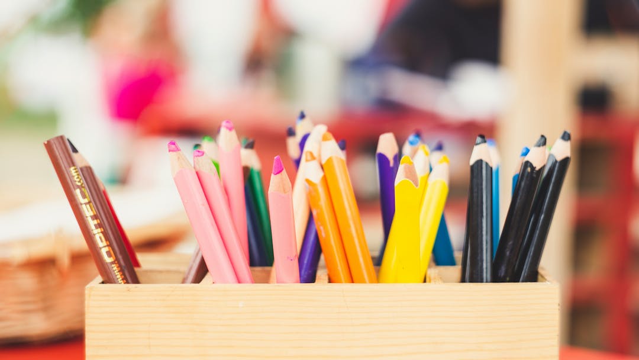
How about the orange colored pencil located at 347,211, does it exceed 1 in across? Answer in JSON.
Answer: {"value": false}
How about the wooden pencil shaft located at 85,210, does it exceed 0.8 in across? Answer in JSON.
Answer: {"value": false}
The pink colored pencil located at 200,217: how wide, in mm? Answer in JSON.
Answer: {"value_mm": 10}
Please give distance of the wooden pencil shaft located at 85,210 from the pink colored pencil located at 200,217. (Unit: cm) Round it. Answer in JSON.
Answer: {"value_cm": 6}
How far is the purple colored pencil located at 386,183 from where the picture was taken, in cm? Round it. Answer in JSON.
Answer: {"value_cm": 43}
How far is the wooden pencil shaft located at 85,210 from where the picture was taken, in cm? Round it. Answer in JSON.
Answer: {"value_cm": 40}
